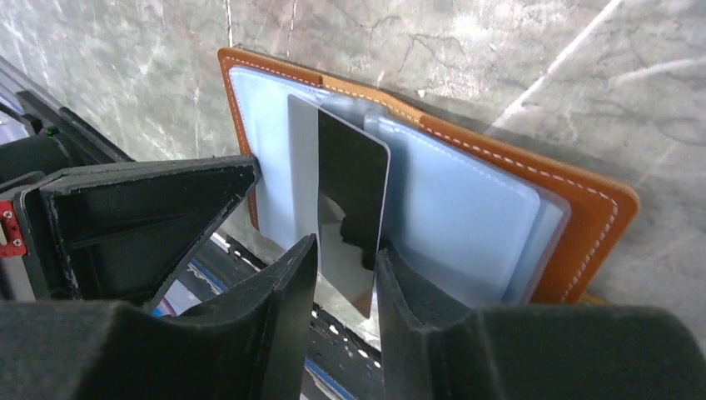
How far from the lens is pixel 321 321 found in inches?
8.86

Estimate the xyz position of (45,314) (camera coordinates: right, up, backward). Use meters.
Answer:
(-0.029, -0.011, -0.033)

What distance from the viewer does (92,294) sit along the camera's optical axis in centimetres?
15.1

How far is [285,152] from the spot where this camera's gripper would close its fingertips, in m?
0.05

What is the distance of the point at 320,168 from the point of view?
14.2cm

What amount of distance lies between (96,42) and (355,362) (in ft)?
0.87

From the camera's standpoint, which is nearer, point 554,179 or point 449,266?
point 554,179

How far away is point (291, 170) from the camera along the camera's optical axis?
0.523 feet

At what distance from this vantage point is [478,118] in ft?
0.35

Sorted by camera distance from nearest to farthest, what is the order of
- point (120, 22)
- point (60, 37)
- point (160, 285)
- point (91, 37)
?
1. point (160, 285)
2. point (120, 22)
3. point (91, 37)
4. point (60, 37)

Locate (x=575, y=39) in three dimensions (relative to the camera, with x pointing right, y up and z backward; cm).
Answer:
(5.1, 3.7, -8.4)

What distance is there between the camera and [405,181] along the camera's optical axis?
0.12 metres

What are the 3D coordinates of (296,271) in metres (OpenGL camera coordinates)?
(-0.018, -0.021, -0.103)

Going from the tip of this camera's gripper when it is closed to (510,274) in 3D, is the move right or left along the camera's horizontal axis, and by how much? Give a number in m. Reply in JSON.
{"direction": "right", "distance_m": 0.051}

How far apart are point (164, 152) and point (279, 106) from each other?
0.484 ft

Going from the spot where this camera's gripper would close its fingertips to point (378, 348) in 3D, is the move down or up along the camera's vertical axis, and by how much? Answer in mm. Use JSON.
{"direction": "down", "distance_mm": 65}

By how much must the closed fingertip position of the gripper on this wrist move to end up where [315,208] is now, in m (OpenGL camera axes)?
(-0.013, 0.014, -0.008)

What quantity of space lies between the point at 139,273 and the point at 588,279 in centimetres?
17.5

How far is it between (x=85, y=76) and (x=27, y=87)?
184 mm

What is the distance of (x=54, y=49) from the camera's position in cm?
28.6

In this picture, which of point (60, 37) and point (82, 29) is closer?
point (82, 29)

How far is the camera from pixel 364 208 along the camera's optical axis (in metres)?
0.13

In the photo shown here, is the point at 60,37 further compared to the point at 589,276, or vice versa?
the point at 60,37

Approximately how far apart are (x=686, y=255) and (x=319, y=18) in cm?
12.8

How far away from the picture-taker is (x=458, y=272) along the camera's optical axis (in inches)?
4.82

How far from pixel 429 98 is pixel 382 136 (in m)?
0.02

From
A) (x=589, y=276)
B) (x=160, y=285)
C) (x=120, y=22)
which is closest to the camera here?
(x=589, y=276)
